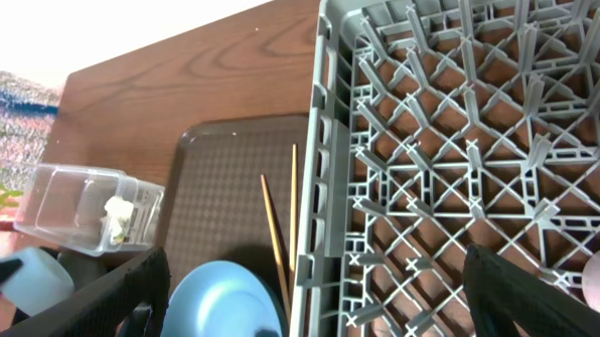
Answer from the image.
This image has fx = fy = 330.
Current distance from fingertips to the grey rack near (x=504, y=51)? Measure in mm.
approx. 381 mm
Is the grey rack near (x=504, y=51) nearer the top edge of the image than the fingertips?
yes
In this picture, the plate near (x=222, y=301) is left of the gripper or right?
left
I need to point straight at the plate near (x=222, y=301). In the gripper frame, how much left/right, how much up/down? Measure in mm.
137 mm to the left; 307 mm down
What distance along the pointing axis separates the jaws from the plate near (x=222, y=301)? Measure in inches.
approx. 10.1 in
